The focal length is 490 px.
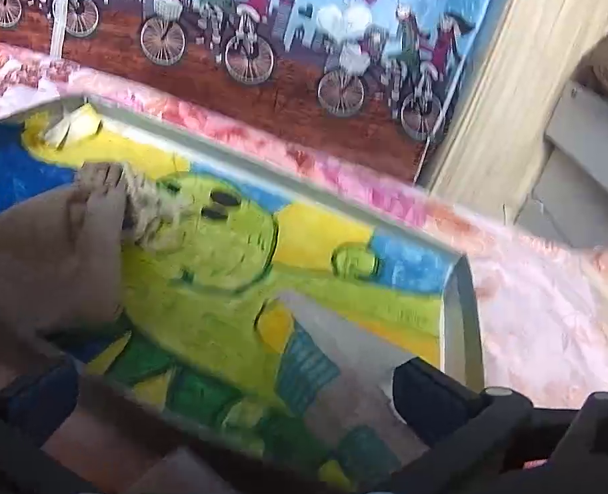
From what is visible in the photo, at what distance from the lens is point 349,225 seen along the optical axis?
1.360 feet

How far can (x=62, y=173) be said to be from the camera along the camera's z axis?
343 millimetres

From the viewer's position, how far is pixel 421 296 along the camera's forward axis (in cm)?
37.6

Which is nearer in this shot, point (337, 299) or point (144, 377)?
point (144, 377)

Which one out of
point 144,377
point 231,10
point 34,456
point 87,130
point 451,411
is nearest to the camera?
point 34,456

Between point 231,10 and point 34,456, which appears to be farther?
point 231,10

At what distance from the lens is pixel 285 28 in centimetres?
89.3

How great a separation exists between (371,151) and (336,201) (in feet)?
2.133

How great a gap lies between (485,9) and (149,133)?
0.789 meters

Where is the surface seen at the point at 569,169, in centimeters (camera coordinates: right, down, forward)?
(53.8, -15.2, 89.1)

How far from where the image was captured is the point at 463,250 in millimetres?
439

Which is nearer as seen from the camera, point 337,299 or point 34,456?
point 34,456

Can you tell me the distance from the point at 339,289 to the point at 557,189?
78.1cm

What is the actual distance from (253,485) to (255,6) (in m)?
0.897

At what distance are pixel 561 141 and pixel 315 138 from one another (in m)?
0.517

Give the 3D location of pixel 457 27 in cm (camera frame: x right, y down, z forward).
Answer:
(32.2, -43.9, 90.4)

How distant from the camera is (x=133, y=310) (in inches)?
9.72

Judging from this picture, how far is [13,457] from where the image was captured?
0.060 m

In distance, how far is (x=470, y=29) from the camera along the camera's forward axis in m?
0.907

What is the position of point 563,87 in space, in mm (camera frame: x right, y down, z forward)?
(564, -334, 923)

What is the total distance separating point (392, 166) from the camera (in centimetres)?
106.8

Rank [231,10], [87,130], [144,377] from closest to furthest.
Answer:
[144,377]
[87,130]
[231,10]

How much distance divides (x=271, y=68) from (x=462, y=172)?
47.1 centimetres
